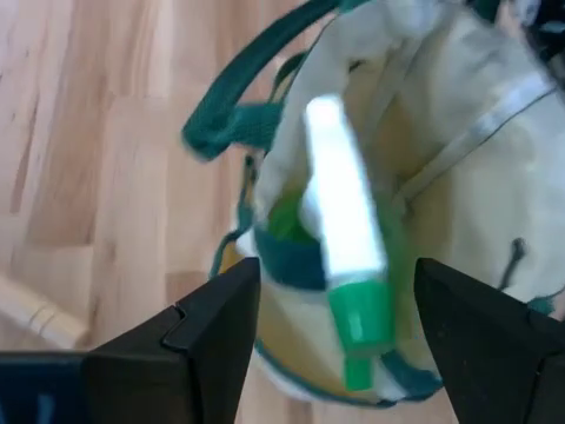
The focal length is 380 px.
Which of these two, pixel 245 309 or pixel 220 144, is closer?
pixel 245 309

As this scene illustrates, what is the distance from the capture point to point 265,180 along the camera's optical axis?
0.14 meters

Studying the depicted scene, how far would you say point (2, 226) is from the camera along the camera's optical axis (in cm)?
24.5

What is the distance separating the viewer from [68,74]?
29.8 cm

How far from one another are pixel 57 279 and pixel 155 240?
0.06 m

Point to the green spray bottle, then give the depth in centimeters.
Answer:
(339,254), 9.8 centimeters

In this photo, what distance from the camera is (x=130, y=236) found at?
0.26 meters

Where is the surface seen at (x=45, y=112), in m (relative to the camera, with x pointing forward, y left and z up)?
(0.281, 0.170, 0.071)

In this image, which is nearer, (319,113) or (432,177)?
(319,113)

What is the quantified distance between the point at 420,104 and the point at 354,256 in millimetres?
173

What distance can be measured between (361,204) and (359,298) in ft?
0.09

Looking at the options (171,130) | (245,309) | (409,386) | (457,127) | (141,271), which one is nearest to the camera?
(245,309)

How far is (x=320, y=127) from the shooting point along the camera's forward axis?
13.4 centimetres

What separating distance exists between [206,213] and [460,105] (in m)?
0.18

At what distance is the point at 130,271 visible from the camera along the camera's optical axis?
25.1cm

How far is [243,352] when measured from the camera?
0.09m

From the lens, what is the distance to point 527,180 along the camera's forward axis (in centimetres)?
17.5

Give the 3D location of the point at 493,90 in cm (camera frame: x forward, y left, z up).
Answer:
(19.8, -11.3, 6.5)
